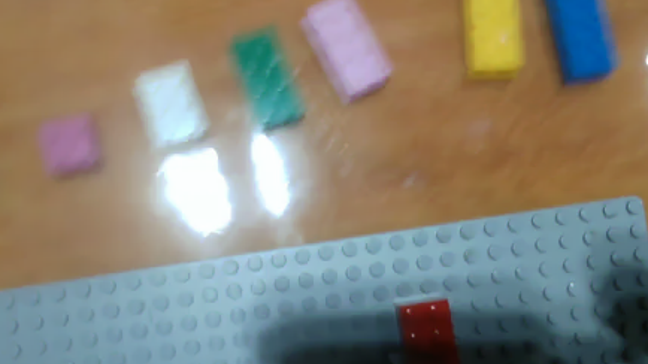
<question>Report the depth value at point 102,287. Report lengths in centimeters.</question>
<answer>It's roughly 21.7 centimeters from the lens.</answer>
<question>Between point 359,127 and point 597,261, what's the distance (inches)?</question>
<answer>My estimate is 3.6 inches.</answer>
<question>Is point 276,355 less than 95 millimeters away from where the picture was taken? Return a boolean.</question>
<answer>False</answer>
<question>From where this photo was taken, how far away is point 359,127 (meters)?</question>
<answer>About 0.232 meters from the camera.</answer>
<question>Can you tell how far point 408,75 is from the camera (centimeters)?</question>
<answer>I'd say 23.5 centimeters.</answer>
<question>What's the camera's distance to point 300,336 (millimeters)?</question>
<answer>220 millimeters.</answer>
